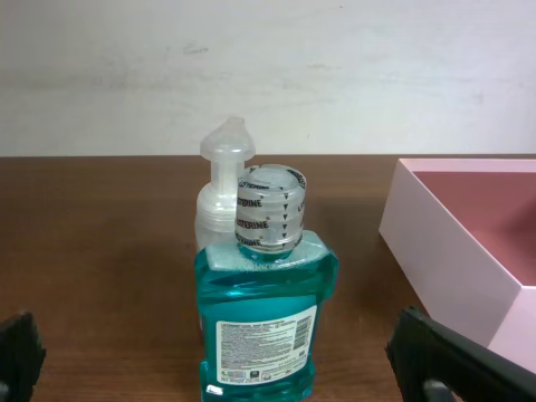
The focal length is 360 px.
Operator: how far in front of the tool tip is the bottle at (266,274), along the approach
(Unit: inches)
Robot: Around 2.8 in forward.
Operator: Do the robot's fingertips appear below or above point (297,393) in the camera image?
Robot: In the camera image, the robot's fingertips are above point (297,393).
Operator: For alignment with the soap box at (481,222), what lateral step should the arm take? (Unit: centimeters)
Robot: For the soap box at (481,222): 30.3 cm right.
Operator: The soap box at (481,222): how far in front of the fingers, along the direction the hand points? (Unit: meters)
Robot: Close to 0.292 m.
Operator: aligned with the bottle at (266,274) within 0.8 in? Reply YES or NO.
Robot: NO
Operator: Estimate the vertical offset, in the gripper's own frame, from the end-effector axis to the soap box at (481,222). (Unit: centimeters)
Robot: Go 13.2 cm down.
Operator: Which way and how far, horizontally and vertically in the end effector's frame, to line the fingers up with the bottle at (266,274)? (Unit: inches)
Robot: You'd move 0.9 in right and 1.4 in down.
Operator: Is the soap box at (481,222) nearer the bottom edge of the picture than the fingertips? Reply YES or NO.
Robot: NO.
